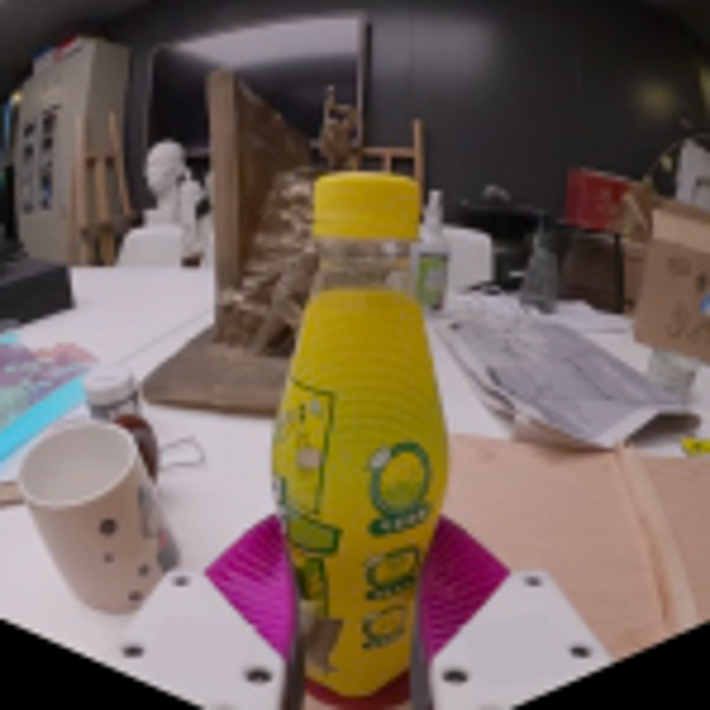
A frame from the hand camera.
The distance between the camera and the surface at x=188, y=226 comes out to 231.1 centimetres.
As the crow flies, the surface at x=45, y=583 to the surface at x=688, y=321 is 99.0 centimetres.
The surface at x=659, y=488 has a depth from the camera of 30.9 centimetres.
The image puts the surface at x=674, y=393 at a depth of 45.4 centimetres.
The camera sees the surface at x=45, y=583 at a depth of 19.3 centimetres.
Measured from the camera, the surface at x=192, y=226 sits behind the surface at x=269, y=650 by 224.5 centimetres.
